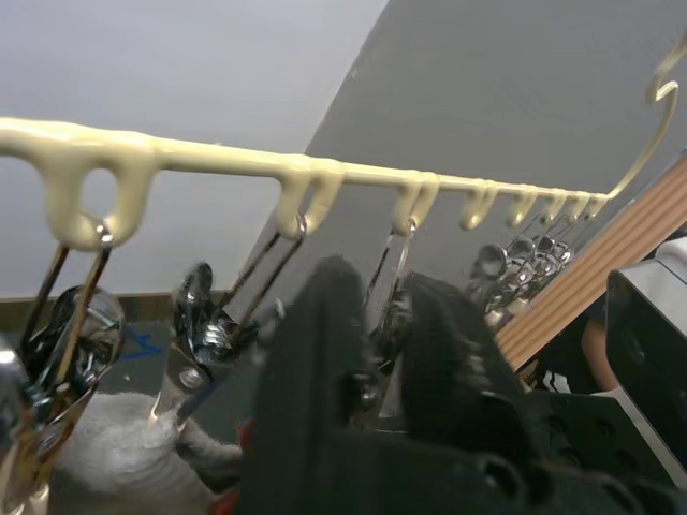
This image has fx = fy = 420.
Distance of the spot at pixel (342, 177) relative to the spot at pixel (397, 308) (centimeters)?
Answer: 3.1cm.
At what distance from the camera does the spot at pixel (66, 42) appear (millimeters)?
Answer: 618mm.
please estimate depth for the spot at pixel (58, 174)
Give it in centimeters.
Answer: 5.8cm.
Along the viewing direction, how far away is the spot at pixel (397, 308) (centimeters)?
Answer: 9.5cm.
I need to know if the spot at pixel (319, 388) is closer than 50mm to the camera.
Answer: No.
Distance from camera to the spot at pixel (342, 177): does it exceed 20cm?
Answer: No.
